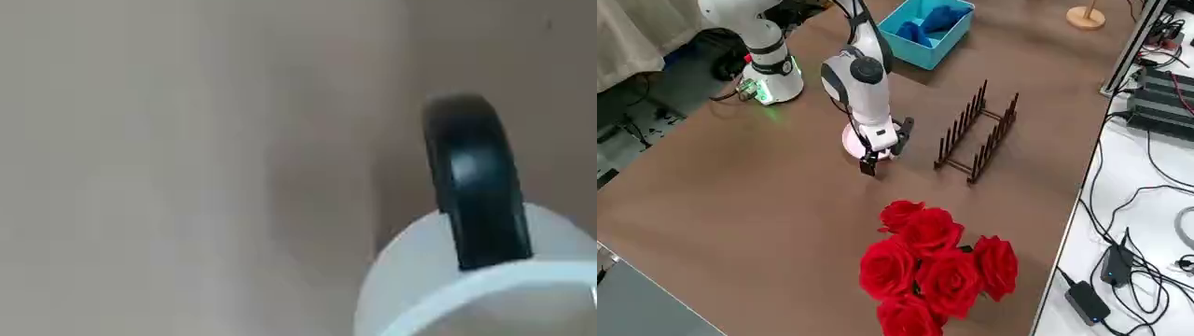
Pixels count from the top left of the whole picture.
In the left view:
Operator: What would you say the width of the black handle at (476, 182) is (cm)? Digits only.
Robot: 1.6
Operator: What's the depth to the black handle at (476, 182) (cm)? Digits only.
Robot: 12.0
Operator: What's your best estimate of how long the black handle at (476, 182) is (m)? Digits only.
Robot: 0.035
